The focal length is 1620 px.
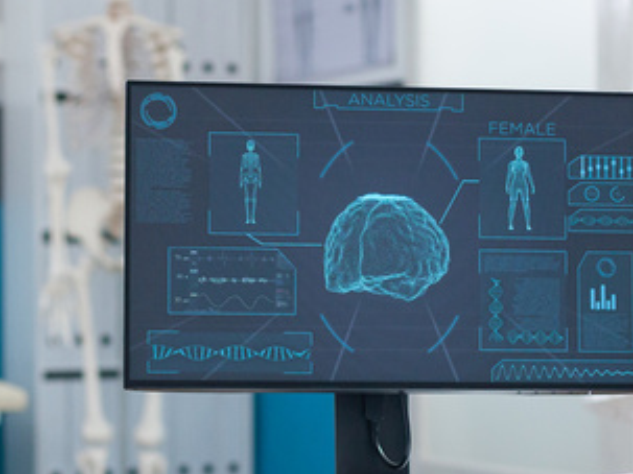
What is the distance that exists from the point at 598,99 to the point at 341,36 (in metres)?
2.47

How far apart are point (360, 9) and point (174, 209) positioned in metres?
2.50

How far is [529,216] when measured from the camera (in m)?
1.73

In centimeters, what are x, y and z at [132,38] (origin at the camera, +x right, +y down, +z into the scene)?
(-45, -49, 399)

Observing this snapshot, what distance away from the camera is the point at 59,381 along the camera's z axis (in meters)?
4.16

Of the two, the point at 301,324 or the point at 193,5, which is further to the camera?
the point at 193,5

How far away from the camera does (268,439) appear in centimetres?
445

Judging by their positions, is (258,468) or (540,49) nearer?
(540,49)

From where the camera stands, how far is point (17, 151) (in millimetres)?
4296

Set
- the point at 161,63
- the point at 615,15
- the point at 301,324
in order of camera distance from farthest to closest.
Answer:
the point at 161,63
the point at 615,15
the point at 301,324

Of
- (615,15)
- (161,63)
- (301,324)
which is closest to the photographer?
(301,324)

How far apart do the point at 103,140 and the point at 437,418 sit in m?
1.08

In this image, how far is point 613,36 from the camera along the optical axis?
3265 millimetres

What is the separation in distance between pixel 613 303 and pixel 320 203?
0.33 meters

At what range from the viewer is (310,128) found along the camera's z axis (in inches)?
67.2

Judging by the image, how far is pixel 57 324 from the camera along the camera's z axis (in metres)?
3.92

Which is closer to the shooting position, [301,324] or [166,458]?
[301,324]

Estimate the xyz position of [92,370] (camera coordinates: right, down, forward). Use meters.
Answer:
(-0.55, 0.33, 3.96)

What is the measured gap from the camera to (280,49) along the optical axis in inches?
176

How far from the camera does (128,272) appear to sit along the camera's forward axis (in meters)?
1.67

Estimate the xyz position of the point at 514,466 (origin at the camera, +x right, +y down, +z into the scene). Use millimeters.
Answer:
(443, 514, 3634)

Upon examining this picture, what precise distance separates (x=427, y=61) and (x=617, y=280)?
2213 mm

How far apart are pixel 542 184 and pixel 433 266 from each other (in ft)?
0.48
